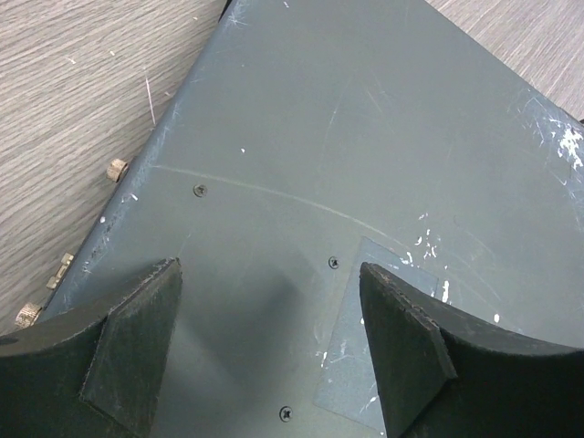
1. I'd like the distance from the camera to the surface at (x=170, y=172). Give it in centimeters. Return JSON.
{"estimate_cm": 16.0}
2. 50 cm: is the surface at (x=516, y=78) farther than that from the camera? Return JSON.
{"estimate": false}
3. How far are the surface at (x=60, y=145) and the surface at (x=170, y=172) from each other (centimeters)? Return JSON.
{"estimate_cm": 6.8}
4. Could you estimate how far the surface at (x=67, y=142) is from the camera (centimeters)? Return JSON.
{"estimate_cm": 18.6}
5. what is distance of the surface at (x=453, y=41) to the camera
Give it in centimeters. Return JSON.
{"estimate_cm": 26.7}
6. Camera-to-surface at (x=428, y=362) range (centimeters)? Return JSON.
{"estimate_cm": 8.4}
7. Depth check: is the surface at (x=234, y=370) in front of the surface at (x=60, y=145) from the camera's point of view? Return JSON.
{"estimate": true}
